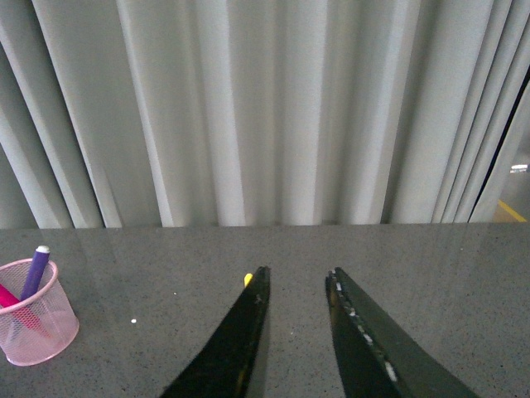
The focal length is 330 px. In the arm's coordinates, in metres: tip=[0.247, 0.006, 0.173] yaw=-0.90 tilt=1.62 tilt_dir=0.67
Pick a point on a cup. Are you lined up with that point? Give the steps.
Cup: pixel (33, 327)
Going straight down, the gripper lands: below the image
Error right in the image ≈ -0.277 m
Error up in the image ≈ 0.187 m
Image right, in the arm's axes = (cos(yaw), sin(yaw)) = (cos(-0.90), sin(-0.90)) = (0.622, -0.783)
Image up, in the arm's axes = (-sin(yaw), cos(yaw)) = (0.783, 0.622)
Move = error right × image right + error up × image up = -0.277 × (0.622, -0.783) + 0.187 × (0.783, 0.622) = (-0.026, 0.333) m
Target = tip + move = (0.247, 0.006) + (-0.026, 0.333) = (0.221, 0.339) m
Length of the move = √((-0.026)² + 0.333²) = 0.334 m
Lined up (within 0.02 m)? 0.334 ≥ 0.02, so no
